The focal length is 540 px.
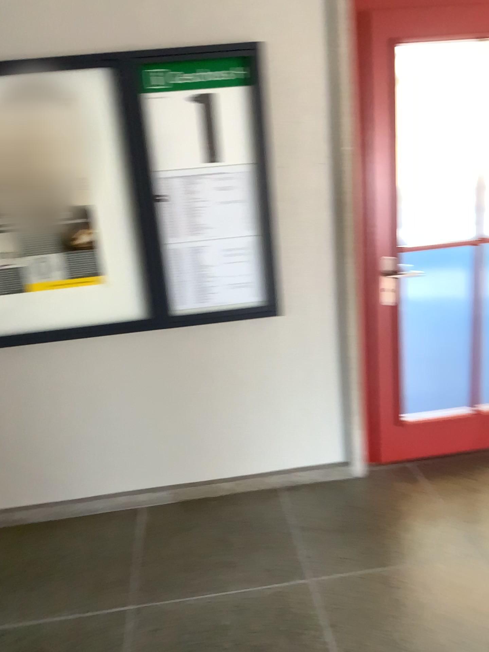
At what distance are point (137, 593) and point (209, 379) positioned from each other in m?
0.94

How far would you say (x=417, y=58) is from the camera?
2.30 m

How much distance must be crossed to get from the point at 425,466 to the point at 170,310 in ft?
4.97

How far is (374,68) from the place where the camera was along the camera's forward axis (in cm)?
228

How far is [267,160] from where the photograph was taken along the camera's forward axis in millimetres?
2330

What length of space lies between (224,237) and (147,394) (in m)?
0.82

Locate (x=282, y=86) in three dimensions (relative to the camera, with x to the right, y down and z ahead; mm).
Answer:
(163, -965, 2258)

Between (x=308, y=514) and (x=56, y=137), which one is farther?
(x=308, y=514)

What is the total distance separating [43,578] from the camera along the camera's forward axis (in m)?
2.19

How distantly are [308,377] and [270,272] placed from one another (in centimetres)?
55

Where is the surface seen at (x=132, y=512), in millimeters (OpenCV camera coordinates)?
(-528, 919, 2586)

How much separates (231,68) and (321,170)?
55 cm

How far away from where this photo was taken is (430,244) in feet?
8.34

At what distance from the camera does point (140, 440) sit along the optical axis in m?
2.61

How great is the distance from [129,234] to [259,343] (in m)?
0.77

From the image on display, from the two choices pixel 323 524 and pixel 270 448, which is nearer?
pixel 323 524

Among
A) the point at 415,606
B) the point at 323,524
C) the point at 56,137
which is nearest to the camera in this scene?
the point at 415,606

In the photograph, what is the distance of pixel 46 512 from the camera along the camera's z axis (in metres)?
2.60

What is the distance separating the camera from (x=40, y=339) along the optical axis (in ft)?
7.94

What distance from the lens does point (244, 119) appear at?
2.26 metres

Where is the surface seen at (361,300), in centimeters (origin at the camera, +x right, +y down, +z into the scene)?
(55, -9, 254)

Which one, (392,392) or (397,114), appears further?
(392,392)

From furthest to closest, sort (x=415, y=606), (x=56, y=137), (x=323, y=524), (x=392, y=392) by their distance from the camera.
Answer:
(x=392, y=392)
(x=323, y=524)
(x=56, y=137)
(x=415, y=606)
